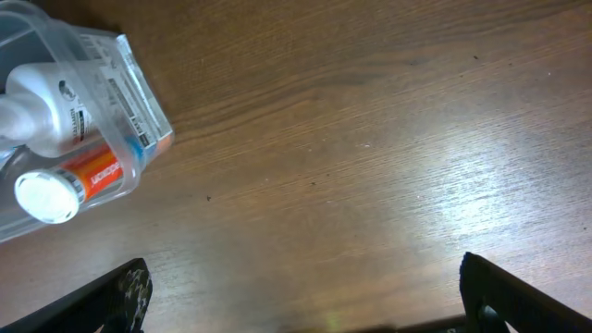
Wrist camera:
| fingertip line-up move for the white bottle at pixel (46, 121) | 0.157 metres to the left, 0.018 metres up |
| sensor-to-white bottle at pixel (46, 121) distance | 0.188 metres |
